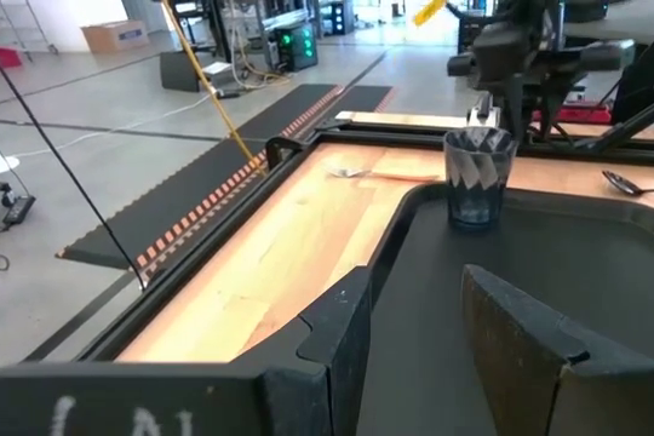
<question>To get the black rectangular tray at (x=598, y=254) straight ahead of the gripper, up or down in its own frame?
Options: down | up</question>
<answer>down</answer>
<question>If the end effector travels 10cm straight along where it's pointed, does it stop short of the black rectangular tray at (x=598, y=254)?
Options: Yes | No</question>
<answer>Yes</answer>
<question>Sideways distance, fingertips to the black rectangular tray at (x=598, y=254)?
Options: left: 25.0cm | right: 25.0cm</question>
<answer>right: 25.0cm</answer>
